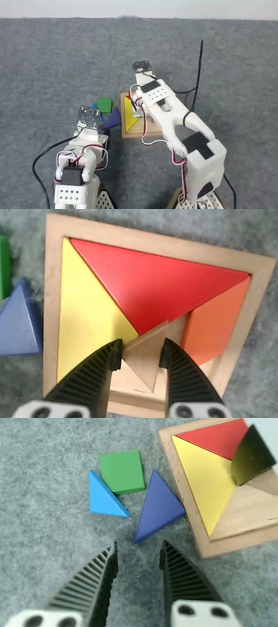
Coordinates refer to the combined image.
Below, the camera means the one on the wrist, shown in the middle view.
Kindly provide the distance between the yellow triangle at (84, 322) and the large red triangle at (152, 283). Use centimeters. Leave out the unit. 4.9
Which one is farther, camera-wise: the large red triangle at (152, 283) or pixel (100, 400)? large red triangle at (152, 283)
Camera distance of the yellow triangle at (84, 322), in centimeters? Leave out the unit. 12.3
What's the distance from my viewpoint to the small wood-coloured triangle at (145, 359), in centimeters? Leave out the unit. 12.1
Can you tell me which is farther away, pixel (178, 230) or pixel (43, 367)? pixel (43, 367)
